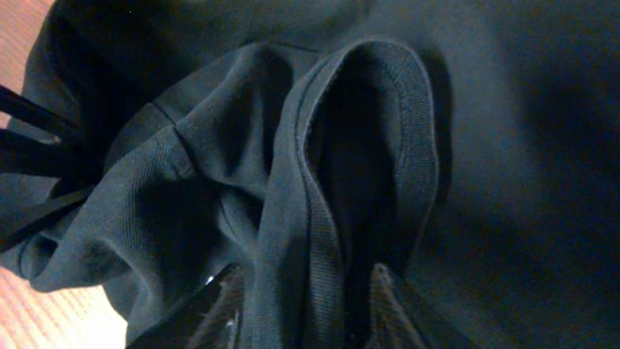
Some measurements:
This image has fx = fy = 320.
The black garment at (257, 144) lies roughly 7.0 centimeters from the fingertips.
